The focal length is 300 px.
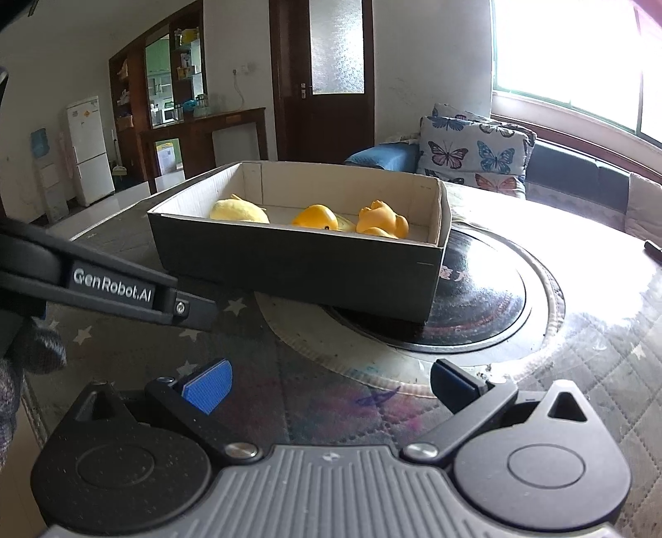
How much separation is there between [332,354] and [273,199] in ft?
0.925

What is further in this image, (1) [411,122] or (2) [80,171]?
(2) [80,171]

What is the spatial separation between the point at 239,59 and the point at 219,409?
2.829 meters

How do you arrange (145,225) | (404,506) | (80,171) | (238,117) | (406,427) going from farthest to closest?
1. (80,171)
2. (238,117)
3. (145,225)
4. (406,427)
5. (404,506)

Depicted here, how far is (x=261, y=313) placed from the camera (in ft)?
0.815

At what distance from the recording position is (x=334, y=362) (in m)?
0.205

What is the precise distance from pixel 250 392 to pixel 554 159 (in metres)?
1.894

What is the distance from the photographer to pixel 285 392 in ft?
0.607

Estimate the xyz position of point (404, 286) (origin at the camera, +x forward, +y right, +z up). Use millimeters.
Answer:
(221, 55, 0)

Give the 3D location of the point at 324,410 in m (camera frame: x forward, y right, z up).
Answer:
(0.175, -0.003, -0.075)

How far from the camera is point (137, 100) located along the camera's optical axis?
298.2cm

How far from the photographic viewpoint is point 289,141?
2330 mm

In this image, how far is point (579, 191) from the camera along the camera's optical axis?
126.3 cm

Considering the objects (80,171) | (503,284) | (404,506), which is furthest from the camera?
(80,171)

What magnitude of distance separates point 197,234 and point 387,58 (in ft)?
6.596

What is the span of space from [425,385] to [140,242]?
407 mm

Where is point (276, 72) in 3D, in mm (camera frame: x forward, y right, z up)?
(1977, -417, 1684)

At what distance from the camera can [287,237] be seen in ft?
0.729

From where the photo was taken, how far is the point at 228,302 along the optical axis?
262 millimetres

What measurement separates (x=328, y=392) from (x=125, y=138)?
471.5cm

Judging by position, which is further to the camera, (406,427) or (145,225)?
(145,225)

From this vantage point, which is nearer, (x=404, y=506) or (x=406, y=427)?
(x=404, y=506)

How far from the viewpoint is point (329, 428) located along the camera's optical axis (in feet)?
0.541
